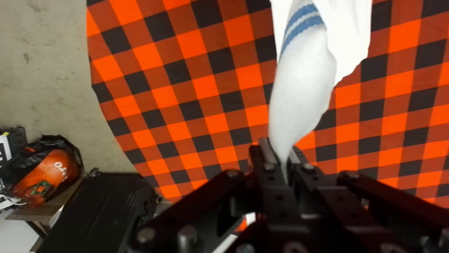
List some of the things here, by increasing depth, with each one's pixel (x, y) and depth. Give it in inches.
- orange black checkered tablecloth: [183, 88]; 19.0 in
- black plastic bag: [45, 167]; 56.7 in
- cardboard box: [43, 213]; 58.4 in

